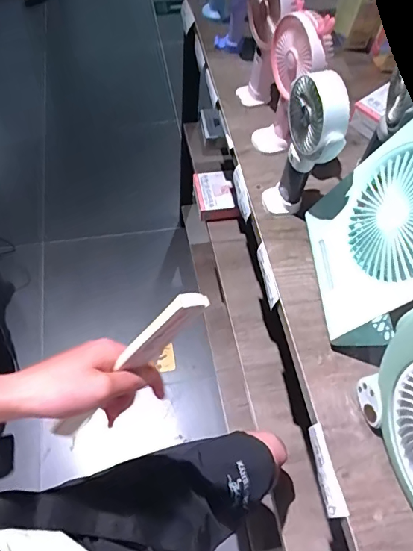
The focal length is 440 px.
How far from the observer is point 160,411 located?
4.435ft

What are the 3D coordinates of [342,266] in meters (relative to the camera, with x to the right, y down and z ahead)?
(0.174, -0.012, 0.573)

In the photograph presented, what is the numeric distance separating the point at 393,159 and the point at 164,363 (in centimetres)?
104.5

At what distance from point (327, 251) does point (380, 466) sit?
0.265m

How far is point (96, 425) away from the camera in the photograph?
4.354 ft

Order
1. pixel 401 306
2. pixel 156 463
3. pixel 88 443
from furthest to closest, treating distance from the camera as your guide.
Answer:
pixel 88 443, pixel 156 463, pixel 401 306

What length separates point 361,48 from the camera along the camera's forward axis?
91.8cm

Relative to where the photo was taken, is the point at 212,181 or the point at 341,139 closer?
the point at 341,139

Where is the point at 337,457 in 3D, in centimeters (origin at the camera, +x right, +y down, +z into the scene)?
(14.7, 20.5, 50.5)

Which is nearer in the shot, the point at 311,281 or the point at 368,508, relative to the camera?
the point at 368,508

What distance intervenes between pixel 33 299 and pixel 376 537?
1.366m

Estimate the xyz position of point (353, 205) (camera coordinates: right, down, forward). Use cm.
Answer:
(19.1, -9.1, 58.2)

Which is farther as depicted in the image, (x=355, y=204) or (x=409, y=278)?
(x=355, y=204)

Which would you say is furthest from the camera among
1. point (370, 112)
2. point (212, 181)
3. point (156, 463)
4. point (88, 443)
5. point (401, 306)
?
point (88, 443)

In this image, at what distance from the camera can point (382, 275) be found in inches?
20.21

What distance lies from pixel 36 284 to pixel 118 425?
1.953 feet

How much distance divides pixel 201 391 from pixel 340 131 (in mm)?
989

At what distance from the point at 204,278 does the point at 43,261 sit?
605 millimetres

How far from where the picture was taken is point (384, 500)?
0.485 metres

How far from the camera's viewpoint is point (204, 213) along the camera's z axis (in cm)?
108.7

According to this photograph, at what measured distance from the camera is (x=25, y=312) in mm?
1556

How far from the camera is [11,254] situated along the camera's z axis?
156.5 centimetres

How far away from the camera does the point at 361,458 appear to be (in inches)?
19.97
